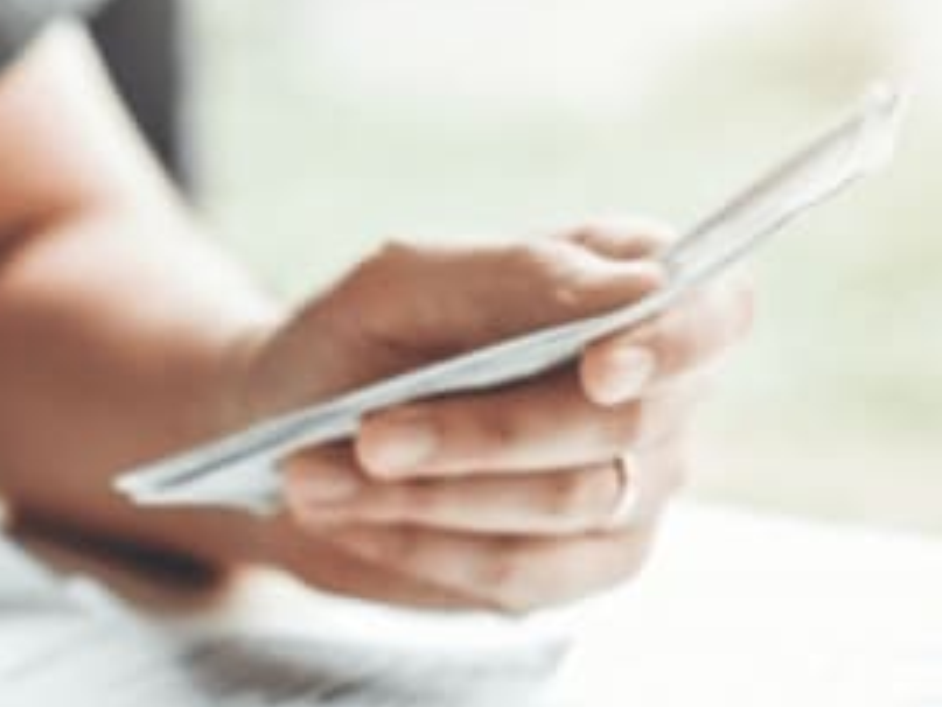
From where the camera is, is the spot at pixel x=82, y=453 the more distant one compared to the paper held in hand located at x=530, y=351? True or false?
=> True.
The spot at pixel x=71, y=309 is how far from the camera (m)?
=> The estimated depth of the spot at pixel x=71, y=309 from the camera is 1.413 m.
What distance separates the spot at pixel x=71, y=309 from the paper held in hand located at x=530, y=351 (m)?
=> The paper held in hand located at x=530, y=351 lies at a distance from the spot at pixel x=71, y=309 of about 0.385 m.
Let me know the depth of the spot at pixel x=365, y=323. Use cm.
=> The spot at pixel x=365, y=323 lies at roughly 114.3 cm from the camera.
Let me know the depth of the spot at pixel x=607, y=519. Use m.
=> Looking through the camera, the spot at pixel x=607, y=519 is about 1.134 m away.
